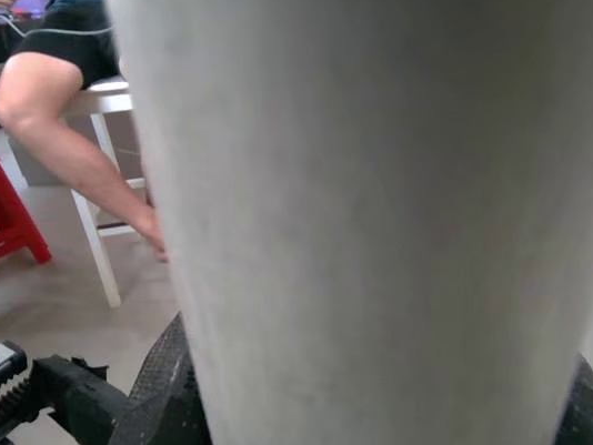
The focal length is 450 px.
* **the point at x=381, y=29 observed depth:** 4.0 centimeters
* **the point at x=429, y=412 camera depth:** 5.8 centimeters
* **the point at x=381, y=29 to the point at x=181, y=392 dist:** 5.5 centimeters
* **the point at x=181, y=392 depth (from camera):** 6.6 centimeters
* **depth reading for the point at x=320, y=385:** 5.9 centimeters
